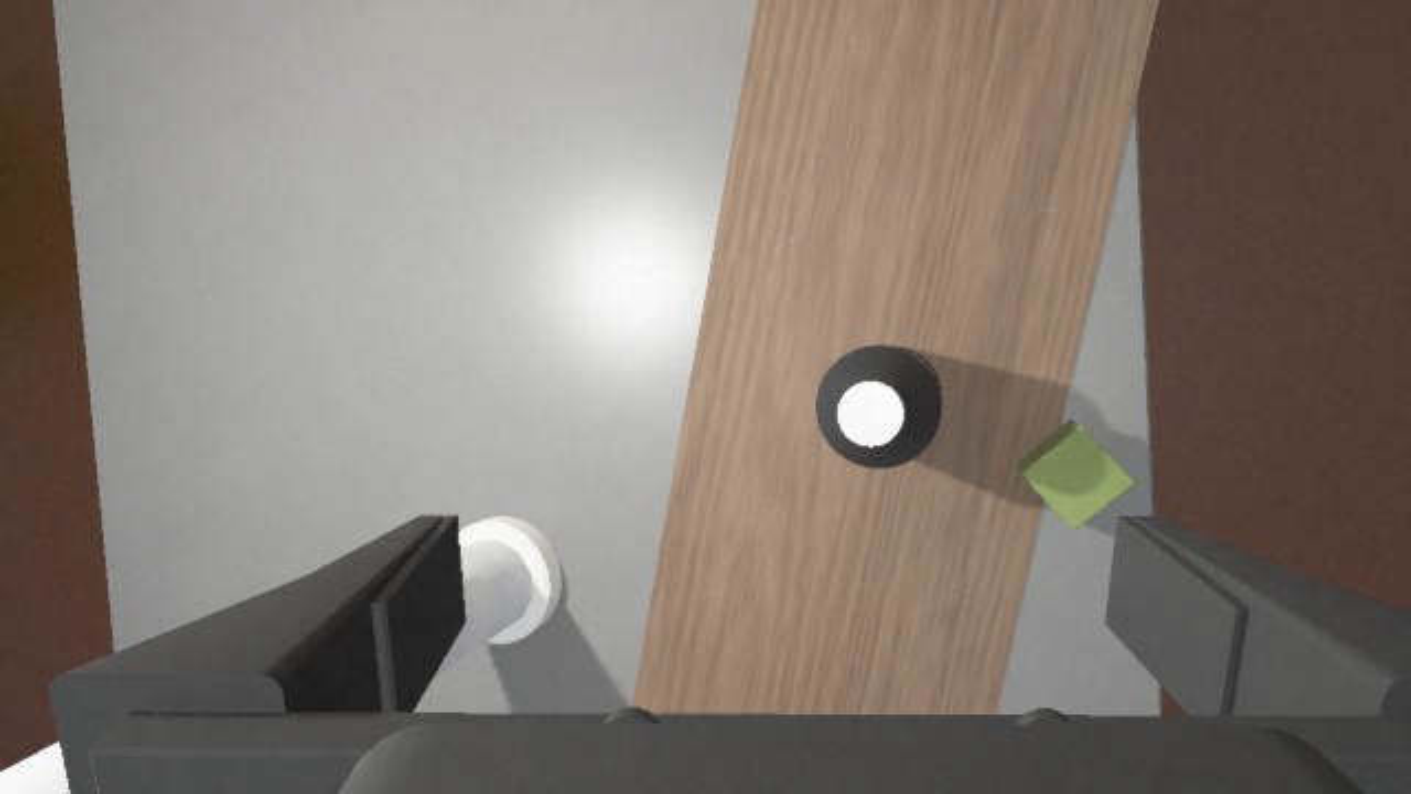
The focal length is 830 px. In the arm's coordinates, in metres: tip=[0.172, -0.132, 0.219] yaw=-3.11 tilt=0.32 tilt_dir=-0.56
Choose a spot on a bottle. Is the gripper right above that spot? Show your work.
Bottle: pixel (880, 406)
Spot straight below the gripper: (893, 416)
Offset right in the image: about -0.006 m
Offset up in the image: about 0.004 m
Image right, in the arm's axes = (cos(yaw), sin(yaw)) = (cos(-3.11), sin(-3.11)) = (-1.000, -0.032)
Image up, in the arm's axes = (-sin(yaw), cos(yaw)) = (0.032, -1.000)
Move = offset right * image right + offset up * image up = -0.006 * (-1.000, -0.032) + 0.004 * (0.032, -1.000) = (0.006, -0.004) m
Goal = tip + move = (0.172, -0.132) + (0.006, -0.004) = (0.178, -0.136) m
Length of the move = sqrt(0.006^2 + (-0.004)^2) = 0.007 m
Lined up (within 0.02 m)? 0.007 < 0.02, so yes
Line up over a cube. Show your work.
Cube: pixel (1074, 475)
Spot straight below the gripper: (893, 416)
Offset right in the image: about 0.094 m
Offset up in the image: about -0.040 m
Image right, in the arm's axes = (cos(yaw), sin(yaw)) = (cos(-3.11), sin(-3.11)) = (-1.000, -0.032)
Image up, in the arm's axes = (-sin(yaw), cos(yaw)) = (0.032, -1.000)
Move = offset right * image right + offset up * image up = 0.094 * (-1.000, -0.032) + (-0.040) * (0.032, -1.000) = (-0.095, 0.037) m
Goal = tip + move = (0.172, -0.132) + (-0.095, 0.037) = (0.077, -0.095) m
Length of the move = sqrt((-0.095)^2 + 0.037^2) = 0.102 m
Lined up to begin with (within 0.02 m)? 0.102 >= 0.02, so no
